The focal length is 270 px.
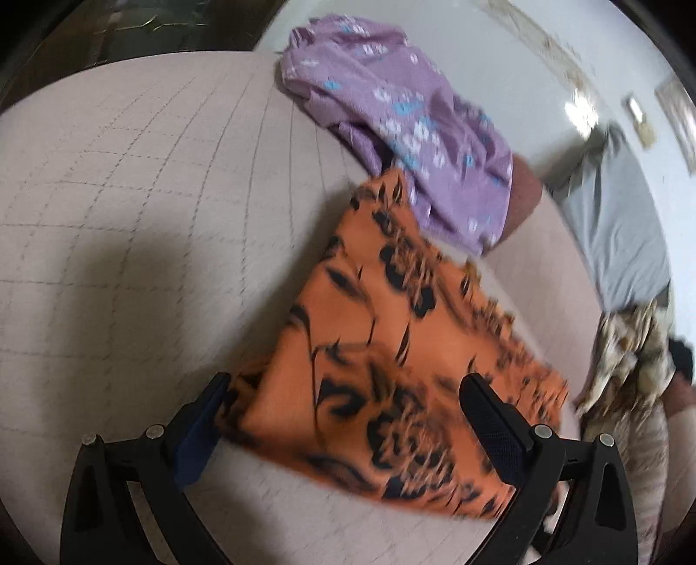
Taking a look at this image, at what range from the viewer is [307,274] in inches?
6.83

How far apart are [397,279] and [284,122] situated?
229mm

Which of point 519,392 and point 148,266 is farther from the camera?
point 519,392

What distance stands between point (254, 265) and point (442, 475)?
6.29 inches

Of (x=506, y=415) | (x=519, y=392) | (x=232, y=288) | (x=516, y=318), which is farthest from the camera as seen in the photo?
(x=516, y=318)

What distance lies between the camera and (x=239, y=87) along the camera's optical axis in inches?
9.28

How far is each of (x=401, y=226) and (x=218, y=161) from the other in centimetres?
15.2

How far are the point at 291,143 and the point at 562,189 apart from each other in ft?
2.172

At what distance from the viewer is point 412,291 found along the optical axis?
0.169m

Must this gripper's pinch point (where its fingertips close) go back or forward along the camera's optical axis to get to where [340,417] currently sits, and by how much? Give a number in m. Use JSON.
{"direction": "back", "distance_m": 0.030}

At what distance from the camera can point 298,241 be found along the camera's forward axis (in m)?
0.182

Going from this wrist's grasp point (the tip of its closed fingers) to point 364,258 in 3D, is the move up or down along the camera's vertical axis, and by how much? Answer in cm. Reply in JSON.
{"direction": "up", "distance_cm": 5.8}

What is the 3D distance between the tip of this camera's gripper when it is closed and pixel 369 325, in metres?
0.025

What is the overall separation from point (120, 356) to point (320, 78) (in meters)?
0.343

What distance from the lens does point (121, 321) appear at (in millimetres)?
90

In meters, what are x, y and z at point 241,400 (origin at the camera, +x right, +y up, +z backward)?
(-0.041, -0.040, -0.093)

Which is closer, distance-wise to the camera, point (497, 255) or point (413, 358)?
point (413, 358)

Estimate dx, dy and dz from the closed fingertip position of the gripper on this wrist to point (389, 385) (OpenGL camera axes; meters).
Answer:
(0.021, -0.007, 0.006)

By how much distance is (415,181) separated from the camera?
11.85 inches

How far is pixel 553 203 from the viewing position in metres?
0.471

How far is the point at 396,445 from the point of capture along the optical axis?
4.18 inches

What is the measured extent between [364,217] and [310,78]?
0.782 ft

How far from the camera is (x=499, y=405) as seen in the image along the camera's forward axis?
0.259ft

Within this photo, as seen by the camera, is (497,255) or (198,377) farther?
(497,255)

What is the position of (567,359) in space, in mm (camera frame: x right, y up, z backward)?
(584, -162, -516)

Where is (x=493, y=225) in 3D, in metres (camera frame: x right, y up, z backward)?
(0.270, 0.135, -0.425)

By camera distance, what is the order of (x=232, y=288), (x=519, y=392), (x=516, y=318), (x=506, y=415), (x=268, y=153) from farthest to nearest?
(x=516, y=318)
(x=519, y=392)
(x=268, y=153)
(x=232, y=288)
(x=506, y=415)
